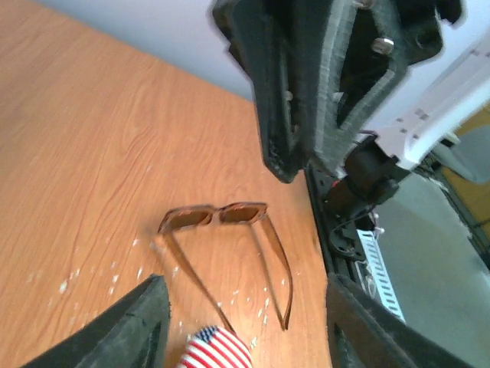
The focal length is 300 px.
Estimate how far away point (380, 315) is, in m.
0.07
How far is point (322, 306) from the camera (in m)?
0.39
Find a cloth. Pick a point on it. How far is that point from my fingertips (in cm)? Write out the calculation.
Where the fingertips would meet: pixel (246, 294), depth: about 9.5 cm
Cloth: pixel (213, 348), depth: about 26.6 cm
Forward = object depth - fingertip depth = 26.6 - 9.5 = 17.1 cm
Right of the fingertips: about -2.7 cm
Down from the fingertips: about 11.1 cm
Distance = sqrt(forward^2 + right^2 + down^2) = sqrt(17.1^2 + (-2.7)^2 + 11.1^2) = 20.6 cm
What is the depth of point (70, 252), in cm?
28.6
